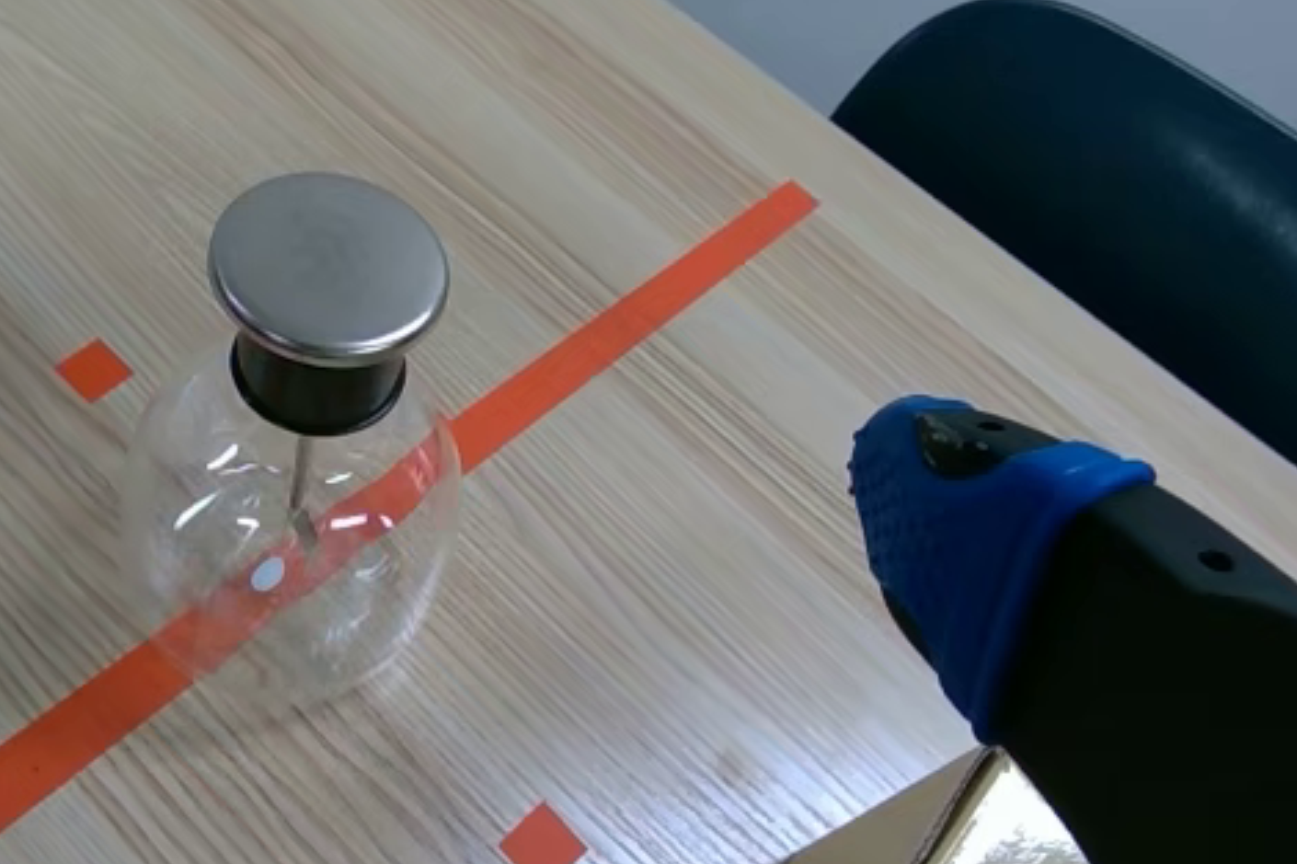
How far does the camera sit from the cardboard box at (964, 862)?
234 millimetres
Find the true width of the metal cap at (327, 266).
49 millimetres
Depth reading at the metal cap at (327, 266)?
221 millimetres
The metal cap at (327, 266) from the cardboard box at (964, 862), distance?
188 millimetres
